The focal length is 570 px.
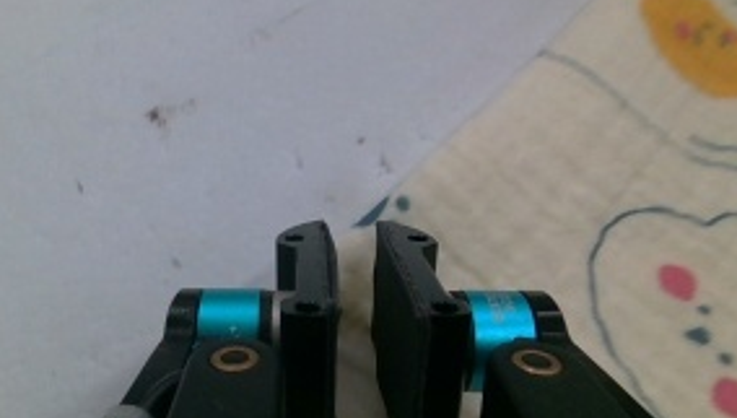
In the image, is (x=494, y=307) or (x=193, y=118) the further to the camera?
(x=193, y=118)

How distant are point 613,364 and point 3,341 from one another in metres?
0.118

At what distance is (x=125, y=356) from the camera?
4.10 inches

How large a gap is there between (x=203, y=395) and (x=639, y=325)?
100mm

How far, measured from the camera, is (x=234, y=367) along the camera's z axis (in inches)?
2.55

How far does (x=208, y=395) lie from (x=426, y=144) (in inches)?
3.94

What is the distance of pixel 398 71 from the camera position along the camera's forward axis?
0.527ft

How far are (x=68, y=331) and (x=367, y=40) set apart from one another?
0.112 meters

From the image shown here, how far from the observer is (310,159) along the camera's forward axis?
0.455 ft

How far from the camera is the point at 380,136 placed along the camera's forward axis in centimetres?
14.6

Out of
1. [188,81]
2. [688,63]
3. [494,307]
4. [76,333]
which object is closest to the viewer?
[494,307]

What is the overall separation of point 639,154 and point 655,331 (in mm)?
49

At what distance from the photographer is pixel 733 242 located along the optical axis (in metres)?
0.141

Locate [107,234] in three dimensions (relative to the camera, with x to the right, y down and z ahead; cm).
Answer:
(-5.8, 0.6, 11.9)

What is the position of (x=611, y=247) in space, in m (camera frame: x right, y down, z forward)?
(0.054, 0.009, 0.136)

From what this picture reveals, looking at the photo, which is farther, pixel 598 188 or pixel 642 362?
pixel 598 188

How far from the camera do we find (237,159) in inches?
5.34

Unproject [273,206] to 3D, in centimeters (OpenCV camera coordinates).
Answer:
(-2.2, -0.1, 13.0)

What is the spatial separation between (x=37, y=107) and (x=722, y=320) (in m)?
0.168

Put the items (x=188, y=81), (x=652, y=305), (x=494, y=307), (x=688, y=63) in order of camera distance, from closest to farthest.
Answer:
(x=494, y=307) < (x=652, y=305) < (x=188, y=81) < (x=688, y=63)

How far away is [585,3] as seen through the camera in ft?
0.617

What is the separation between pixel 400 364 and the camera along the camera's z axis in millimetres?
82

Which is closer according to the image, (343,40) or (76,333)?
(76,333)
